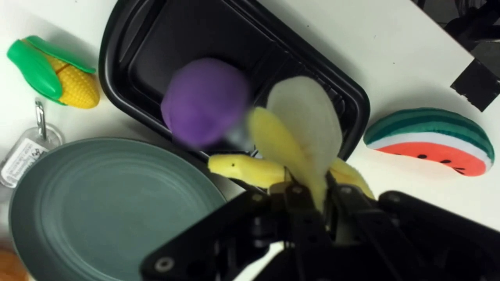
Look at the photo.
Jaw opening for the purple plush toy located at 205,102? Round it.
7 centimeters
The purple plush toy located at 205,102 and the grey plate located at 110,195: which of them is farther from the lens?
the grey plate
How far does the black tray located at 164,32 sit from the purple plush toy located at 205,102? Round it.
9 centimeters
